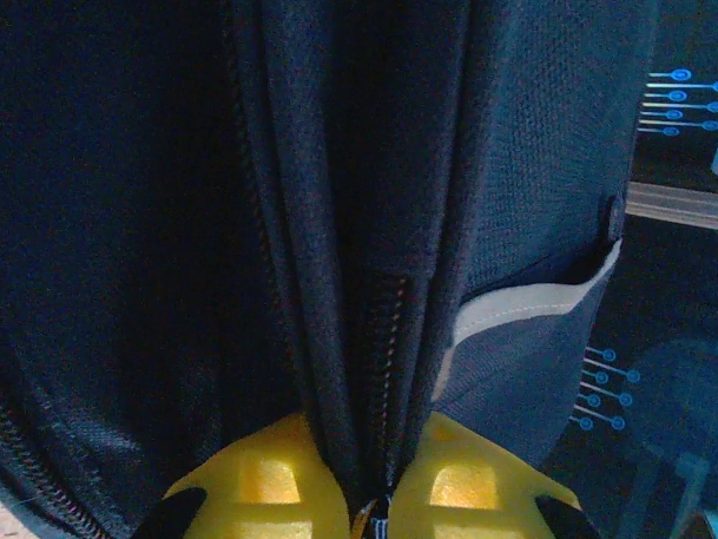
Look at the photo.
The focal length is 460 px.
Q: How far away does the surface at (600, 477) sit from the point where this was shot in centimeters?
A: 66.3cm
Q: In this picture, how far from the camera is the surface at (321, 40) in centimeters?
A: 6.1cm
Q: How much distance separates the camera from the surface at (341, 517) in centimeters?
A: 6.0cm
